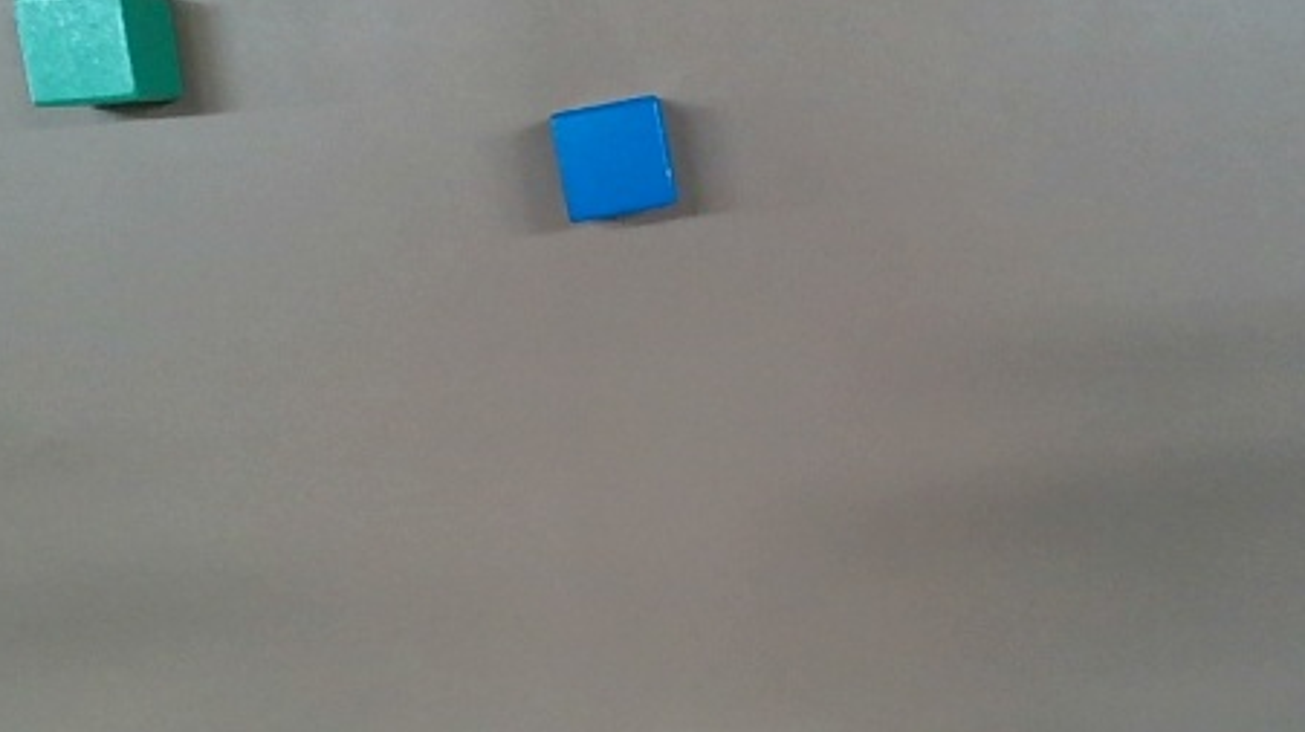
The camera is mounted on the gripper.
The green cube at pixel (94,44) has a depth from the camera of 49.3 cm.
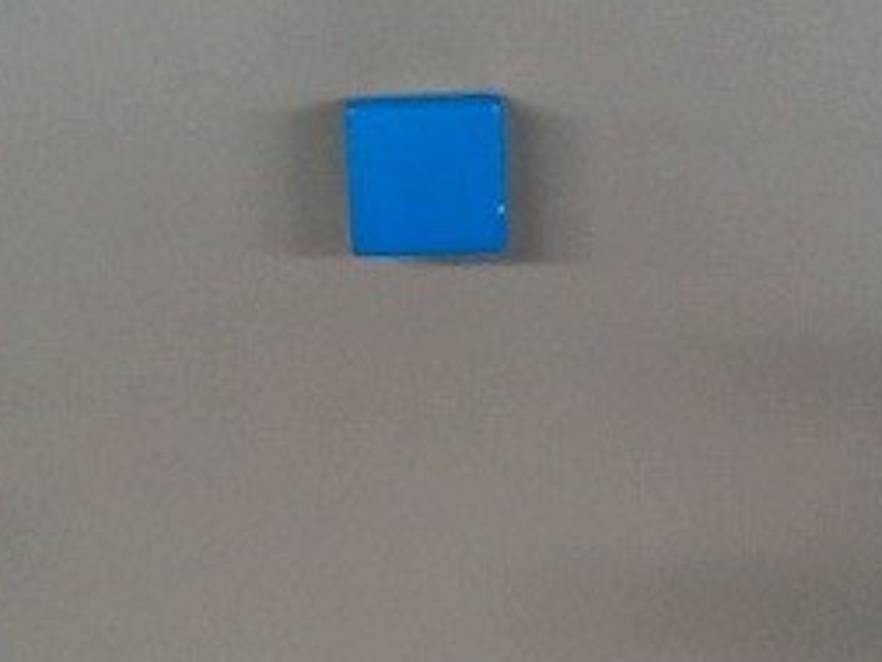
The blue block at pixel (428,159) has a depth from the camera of 43.0 cm.
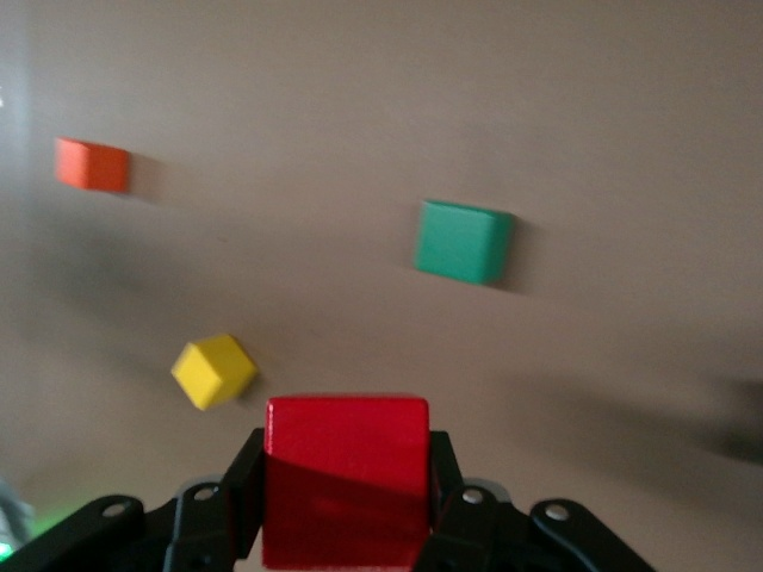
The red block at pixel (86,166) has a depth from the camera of 49.9 cm.
